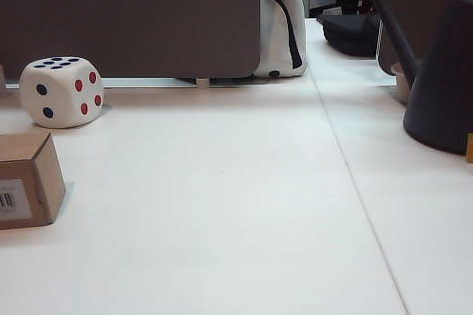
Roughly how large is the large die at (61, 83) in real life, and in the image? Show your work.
Physical size ≈ 10.3 cm
Edges: (61, 57), (61, 127)
Size in pixels = 127 − 57 = 70 px
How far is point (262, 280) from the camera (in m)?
0.336
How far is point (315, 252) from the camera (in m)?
0.365
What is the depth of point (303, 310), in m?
0.308
